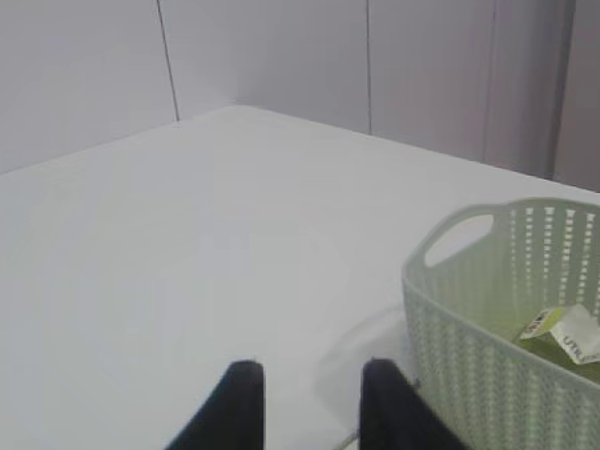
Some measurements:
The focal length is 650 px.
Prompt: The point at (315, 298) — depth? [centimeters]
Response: about 50.2 centimeters

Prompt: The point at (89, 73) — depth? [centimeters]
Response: about 83.9 centimeters

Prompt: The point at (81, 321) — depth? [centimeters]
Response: about 49.6 centimeters

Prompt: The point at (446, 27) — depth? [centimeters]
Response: about 129.9 centimeters

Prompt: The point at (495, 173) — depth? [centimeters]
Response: about 69.0 centimeters

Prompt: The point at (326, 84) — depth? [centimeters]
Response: about 112.4 centimeters

